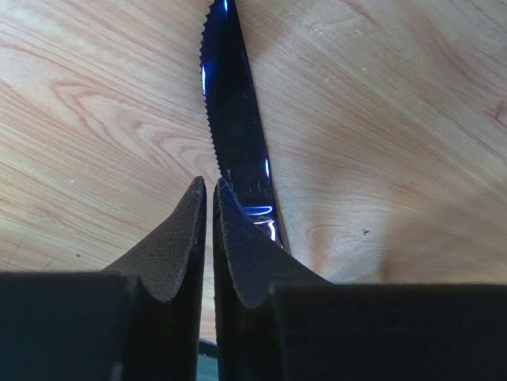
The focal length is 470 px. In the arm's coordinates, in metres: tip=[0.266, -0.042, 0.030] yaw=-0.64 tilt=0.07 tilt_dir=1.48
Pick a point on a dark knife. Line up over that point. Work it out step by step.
Dark knife: pixel (232, 110)
Spot straight below the gripper: (212, 134)
Error right in the image ≈ 0.007 m
Error up in the image ≈ 0.013 m
Image right, in the arm's axes = (cos(yaw), sin(yaw)) = (cos(-0.64), sin(-0.64)) = (0.802, -0.597)
Image up, in the arm's axes = (-sin(yaw), cos(yaw)) = (0.597, 0.802)
Move = error right × image right + error up × image up = 0.007 × (0.802, -0.597) + 0.013 × (0.597, 0.802) = (0.013, 0.006) m
Goal = tip + move = (0.266, -0.042) + (0.013, 0.006) = (0.279, -0.036) m
Distance to move = √(0.013² + 0.006²) = 0.014 m
Lined up before the move (within 0.02 m)? 0.014 < 0.02, so yes
